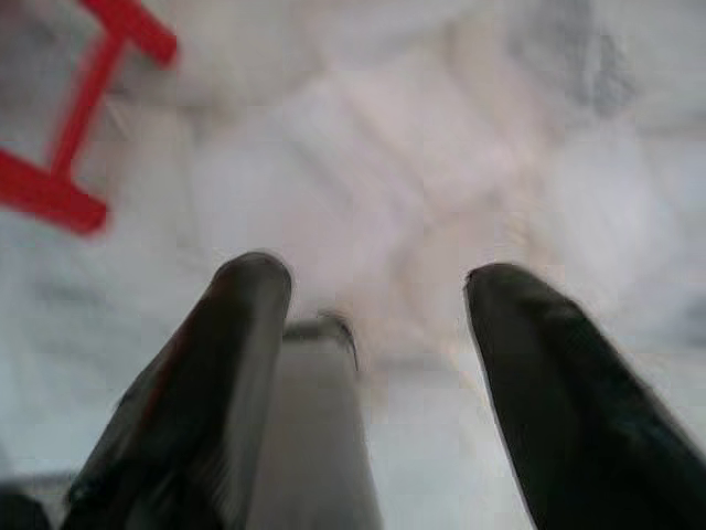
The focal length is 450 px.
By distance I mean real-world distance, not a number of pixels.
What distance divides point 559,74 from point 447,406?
0.505 metres

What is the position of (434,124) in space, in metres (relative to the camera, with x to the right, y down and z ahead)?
(0.116, -0.196, 0.644)

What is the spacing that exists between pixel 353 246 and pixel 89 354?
41.0 cm

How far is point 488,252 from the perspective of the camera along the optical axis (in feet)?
2.059

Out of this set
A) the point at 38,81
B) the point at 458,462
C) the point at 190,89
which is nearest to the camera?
the point at 458,462

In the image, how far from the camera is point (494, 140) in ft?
2.096

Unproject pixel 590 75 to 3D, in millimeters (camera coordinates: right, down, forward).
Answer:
(347, -270, 650)

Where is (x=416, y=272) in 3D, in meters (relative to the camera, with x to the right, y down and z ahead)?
(0.088, 0.018, 0.628)

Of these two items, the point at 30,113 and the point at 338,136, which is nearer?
the point at 338,136

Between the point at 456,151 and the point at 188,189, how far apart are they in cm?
39.5

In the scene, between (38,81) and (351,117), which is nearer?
(351,117)

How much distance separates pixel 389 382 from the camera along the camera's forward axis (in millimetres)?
617

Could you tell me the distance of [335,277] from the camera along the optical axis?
0.631 metres

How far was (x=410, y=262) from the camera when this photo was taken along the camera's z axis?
0.629 meters

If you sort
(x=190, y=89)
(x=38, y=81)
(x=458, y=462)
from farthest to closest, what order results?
1. (x=38, y=81)
2. (x=190, y=89)
3. (x=458, y=462)

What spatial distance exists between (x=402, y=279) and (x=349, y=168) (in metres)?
0.177

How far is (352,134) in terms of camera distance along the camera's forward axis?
648mm

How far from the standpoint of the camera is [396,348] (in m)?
0.621

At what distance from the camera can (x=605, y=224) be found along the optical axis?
2.059 ft

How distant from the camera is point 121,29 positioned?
1.913 ft

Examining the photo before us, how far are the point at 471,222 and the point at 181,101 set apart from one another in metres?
0.483

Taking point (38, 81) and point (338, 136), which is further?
point (38, 81)

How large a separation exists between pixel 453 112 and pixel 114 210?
1.717 ft
